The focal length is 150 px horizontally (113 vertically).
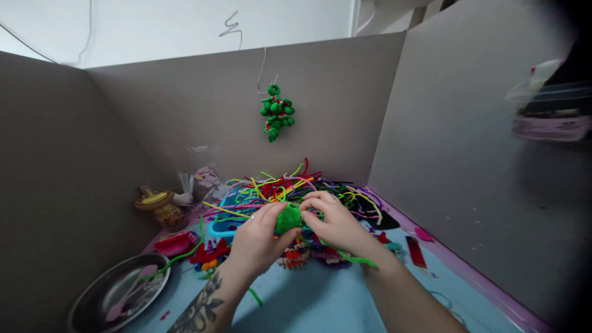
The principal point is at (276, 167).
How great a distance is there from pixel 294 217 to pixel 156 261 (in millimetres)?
459

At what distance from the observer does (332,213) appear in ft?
0.714

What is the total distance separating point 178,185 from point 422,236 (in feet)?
2.549

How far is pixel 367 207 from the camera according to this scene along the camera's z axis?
476 mm

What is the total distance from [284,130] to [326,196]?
370 millimetres

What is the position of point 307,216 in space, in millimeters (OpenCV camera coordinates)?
(52, 110, 244)

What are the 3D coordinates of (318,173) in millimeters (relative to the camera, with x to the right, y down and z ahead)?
(150, 32, 528)

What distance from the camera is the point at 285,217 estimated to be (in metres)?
0.249

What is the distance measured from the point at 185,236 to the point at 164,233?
16.2 centimetres

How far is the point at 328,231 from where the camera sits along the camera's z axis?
7.95 inches

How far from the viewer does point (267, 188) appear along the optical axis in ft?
1.558

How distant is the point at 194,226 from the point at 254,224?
1.323 feet

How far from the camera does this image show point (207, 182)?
0.535 m

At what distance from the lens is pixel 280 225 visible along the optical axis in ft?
0.810

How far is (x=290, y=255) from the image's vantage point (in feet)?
1.076

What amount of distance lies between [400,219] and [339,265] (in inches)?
10.89

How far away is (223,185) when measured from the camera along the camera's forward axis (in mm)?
567

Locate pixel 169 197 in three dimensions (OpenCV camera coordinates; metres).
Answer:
(-0.319, 0.121, 0.431)
